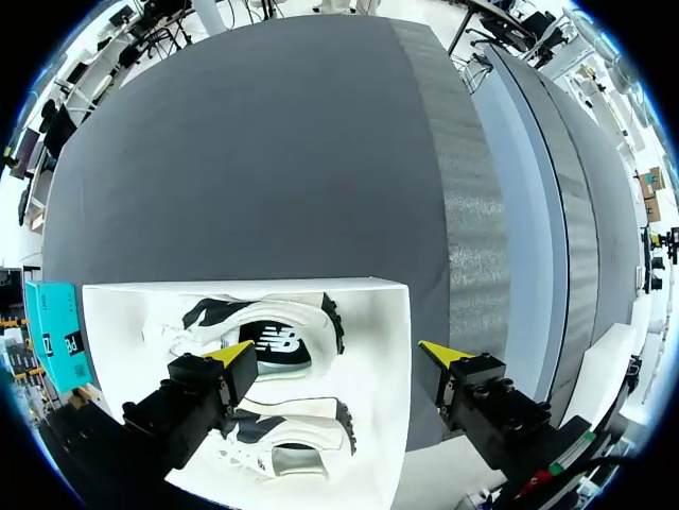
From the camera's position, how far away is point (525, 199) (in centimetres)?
30.3

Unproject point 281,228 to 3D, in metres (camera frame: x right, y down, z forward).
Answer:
(-0.073, -0.041, 0.286)

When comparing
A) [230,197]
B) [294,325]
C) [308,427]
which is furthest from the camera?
[230,197]

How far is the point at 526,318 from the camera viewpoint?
29.0cm

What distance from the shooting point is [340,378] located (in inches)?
10.90

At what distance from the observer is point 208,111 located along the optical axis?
292 millimetres

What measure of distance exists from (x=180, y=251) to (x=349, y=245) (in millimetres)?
255

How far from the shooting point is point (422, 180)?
292 millimetres

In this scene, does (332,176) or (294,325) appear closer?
(294,325)

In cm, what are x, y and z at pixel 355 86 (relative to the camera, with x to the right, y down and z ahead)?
(3.1, -29.7, 29.8)

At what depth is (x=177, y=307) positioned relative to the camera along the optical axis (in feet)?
0.905

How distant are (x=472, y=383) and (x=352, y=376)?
24.6 cm

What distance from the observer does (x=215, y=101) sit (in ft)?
0.962

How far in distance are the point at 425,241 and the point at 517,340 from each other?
0.264 metres

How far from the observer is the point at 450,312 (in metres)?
0.287

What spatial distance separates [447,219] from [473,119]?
0.230m

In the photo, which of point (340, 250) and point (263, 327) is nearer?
point (263, 327)

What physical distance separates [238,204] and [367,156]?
7.66 inches

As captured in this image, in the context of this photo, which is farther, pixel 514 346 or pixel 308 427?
pixel 514 346

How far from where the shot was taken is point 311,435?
0.666 ft

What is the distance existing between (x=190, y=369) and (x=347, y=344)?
23.6cm

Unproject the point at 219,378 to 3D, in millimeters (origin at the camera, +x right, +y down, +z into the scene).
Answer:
(-45, 45, 68)

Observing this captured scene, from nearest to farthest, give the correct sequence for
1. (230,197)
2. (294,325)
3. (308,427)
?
(294,325)
(308,427)
(230,197)
